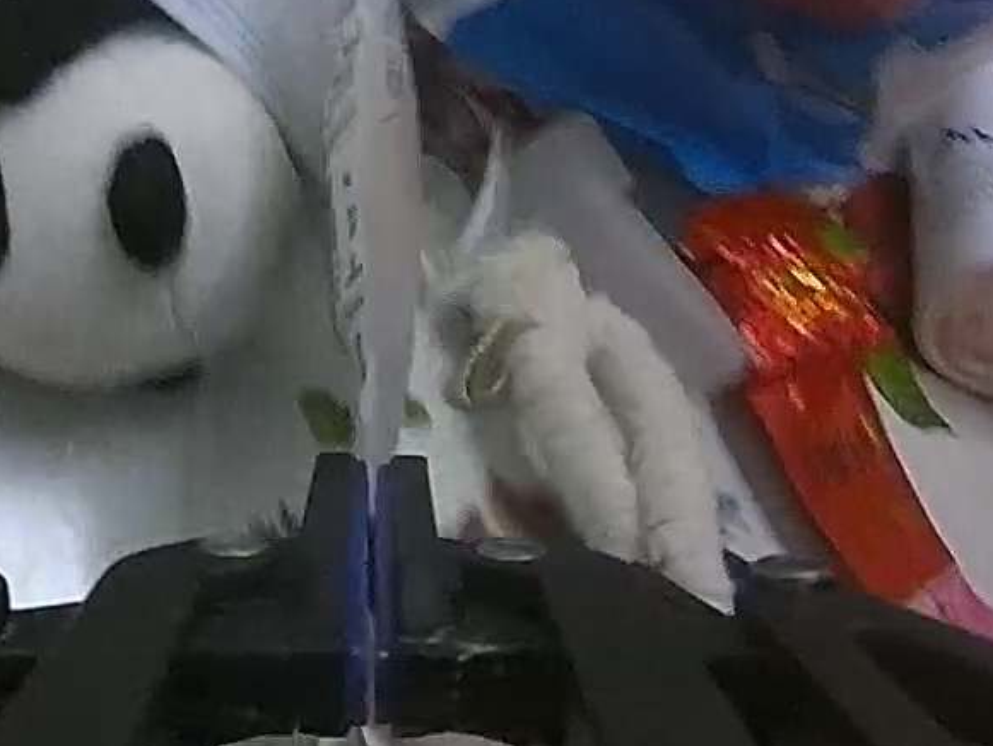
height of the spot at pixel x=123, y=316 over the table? around 1.5 inches
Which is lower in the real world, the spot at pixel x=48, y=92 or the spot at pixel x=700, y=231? the spot at pixel x=700, y=231
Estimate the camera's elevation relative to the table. around 7.6 inches
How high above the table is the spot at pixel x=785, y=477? around 0.0 inches
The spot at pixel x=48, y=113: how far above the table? around 2.0 inches
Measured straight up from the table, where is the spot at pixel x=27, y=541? around 0.0 inches
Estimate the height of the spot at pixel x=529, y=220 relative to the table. around 0.7 inches
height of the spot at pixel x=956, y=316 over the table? around 0.7 inches
